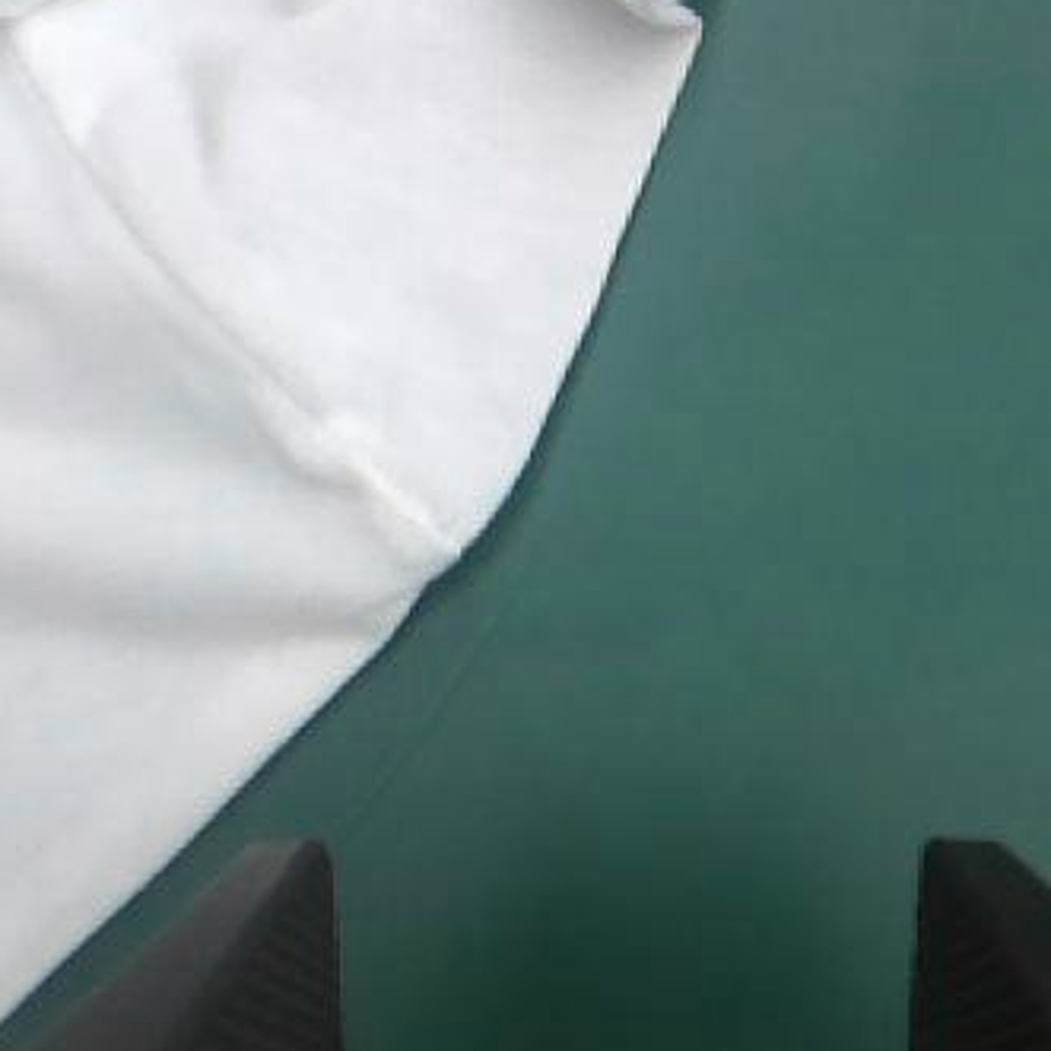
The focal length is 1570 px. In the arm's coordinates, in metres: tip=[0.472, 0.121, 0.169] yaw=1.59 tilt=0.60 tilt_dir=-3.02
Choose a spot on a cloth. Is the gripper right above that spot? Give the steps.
Cloth: pixel (103, 236)
Spot straight below the gripper: (645, 942)
Error right in the image ≈ -0.079 m
Error up in the image ≈ 0.097 m
Image right, in the arm's axes = (cos(yaw), sin(yaw)) = (cos(1.59), sin(1.59)) = (-0.019, 1.000)
Image up, in the arm's axes = (-sin(yaw), cos(yaw)) = (-1.000, -0.019)
Move = error right * image right + error up * image up = -0.079 * (-0.019, 1.000) + 0.097 * (-1.000, -0.019) = (-0.095, -0.081) m
Target = tip + move = (0.472, 0.121) + (-0.095, -0.081) = (0.377, 0.040) m
Length of the move = sqrt((-0.095)^2 + (-0.081)^2) = 0.125 m
Lined up (within 0.02 m)? 0.125 >= 0.02, so no
